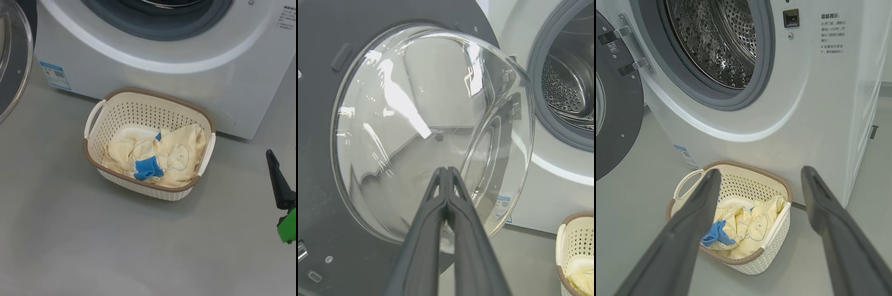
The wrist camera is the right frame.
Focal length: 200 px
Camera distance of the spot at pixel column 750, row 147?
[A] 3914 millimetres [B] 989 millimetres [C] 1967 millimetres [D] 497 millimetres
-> D
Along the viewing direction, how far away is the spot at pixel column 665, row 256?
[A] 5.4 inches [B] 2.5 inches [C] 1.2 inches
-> B
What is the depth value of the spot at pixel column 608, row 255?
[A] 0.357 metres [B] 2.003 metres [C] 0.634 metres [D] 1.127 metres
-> C
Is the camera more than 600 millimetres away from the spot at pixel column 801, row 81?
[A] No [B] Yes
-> A
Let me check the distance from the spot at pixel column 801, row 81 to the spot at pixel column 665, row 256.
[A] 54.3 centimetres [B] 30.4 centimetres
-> B
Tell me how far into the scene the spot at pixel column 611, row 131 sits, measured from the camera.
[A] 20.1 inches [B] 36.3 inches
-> A
